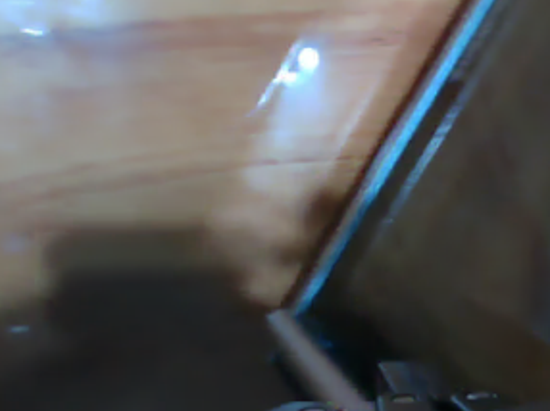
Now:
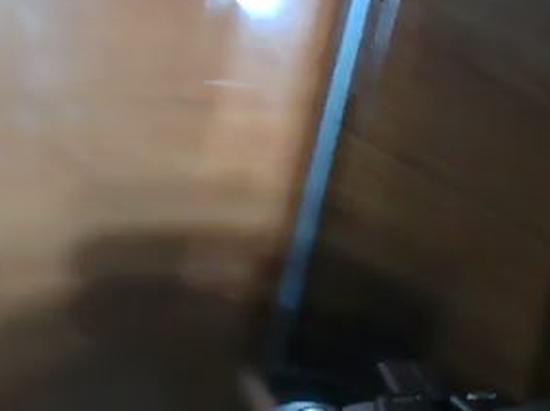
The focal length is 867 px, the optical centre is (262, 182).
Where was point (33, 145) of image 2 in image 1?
[262, 201]
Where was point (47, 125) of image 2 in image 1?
[274, 182]
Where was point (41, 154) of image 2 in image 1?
[269, 209]
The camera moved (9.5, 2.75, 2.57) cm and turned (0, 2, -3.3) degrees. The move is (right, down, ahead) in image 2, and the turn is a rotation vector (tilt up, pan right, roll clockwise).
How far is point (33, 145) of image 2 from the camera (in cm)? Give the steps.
In image 1: (262, 201)
Lens distortion: small
With the camera's turn undone = (262, 201) rotated by (0, -2, 3.3) degrees = (231, 200)
Disparity in x = 231 - 33 = 198 px
Pixels from centre = 231 - 262 = -31 px
Depth = (focal length · move right - pixels from centre · move ahead) / disparity = (867 · 9.5 - (-31) · 2.57) / 198 = (8236.5 - (-79.67)) / 198 = 8316.17 / 198 = 42.0 cm
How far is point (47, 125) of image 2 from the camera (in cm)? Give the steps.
In image 1: (274, 182)
Lens distortion: small
With the camera's turn undone = (274, 182) rotated by (0, -2, 3.3) degrees = (244, 182)
Disparity in x = 244 - 47 = 197 px
Pixels from centre = 244 - 262 = -18 px
Depth = (focal length · move right - pixels from centre · move ahead) / disparity = (867 · 9.5 - (-18) · 2.57) / 197 = (8236.5 - (-46.26)) / 197 = 8282.76 / 197 = 42.0 cm
